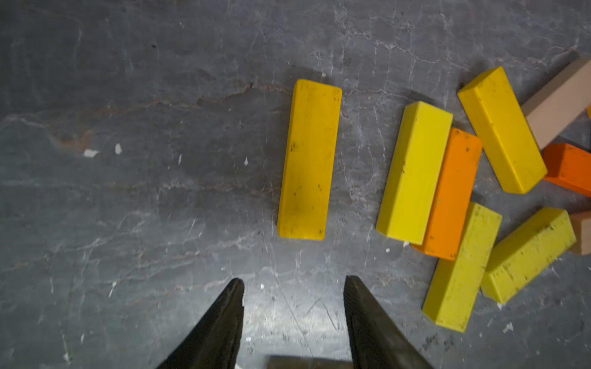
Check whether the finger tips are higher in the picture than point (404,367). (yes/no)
Yes.

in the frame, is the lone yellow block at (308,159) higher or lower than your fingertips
Higher.

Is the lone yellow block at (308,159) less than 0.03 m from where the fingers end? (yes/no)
No.

